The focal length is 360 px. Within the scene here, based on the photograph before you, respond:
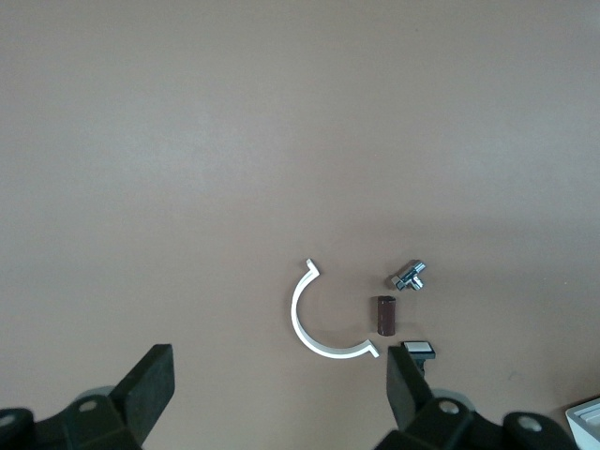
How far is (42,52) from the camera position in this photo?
1.899 feet

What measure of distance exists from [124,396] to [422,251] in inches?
21.92

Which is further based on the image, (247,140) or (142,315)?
(142,315)

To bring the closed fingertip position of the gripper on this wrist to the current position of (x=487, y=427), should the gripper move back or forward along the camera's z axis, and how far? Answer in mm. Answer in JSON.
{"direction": "back", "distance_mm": 61}

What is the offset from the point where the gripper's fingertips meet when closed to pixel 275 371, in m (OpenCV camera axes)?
(-0.039, 0.189, 0.473)

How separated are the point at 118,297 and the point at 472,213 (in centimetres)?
61.8

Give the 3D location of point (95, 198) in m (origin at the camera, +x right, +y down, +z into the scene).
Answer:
(-0.349, -0.052, 0.606)

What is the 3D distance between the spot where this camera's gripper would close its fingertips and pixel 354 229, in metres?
0.456

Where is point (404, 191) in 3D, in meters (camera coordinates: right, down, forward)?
(0.167, -0.061, 0.597)

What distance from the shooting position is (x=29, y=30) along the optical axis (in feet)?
1.887

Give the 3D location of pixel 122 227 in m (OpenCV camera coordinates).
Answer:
(-0.305, -0.003, 0.611)

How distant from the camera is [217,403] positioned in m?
0.647

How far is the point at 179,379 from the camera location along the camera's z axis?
64.2cm

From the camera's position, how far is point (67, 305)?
629mm

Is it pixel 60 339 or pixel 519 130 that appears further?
pixel 60 339

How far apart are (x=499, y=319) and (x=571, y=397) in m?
0.196

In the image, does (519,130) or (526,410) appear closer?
(519,130)

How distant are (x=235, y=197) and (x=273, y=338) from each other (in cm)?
25.2

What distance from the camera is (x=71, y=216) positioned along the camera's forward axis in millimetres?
610

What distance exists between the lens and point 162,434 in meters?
0.655

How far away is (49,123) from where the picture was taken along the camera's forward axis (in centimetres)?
59.2

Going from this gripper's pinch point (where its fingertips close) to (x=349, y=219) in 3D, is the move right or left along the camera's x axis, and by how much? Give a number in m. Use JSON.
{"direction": "right", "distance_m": 0.087}

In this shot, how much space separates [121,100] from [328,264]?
43.3 centimetres

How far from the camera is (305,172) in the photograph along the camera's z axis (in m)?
0.596

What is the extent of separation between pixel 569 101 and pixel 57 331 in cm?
94.3
